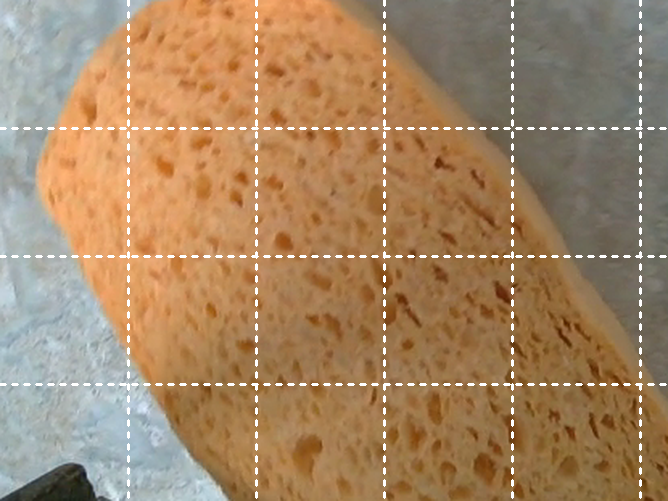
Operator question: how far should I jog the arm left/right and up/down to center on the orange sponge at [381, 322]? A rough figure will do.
Left by 0 centimeters, up by 3 centimeters.
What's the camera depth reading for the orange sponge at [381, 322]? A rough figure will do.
Around 9 centimeters.
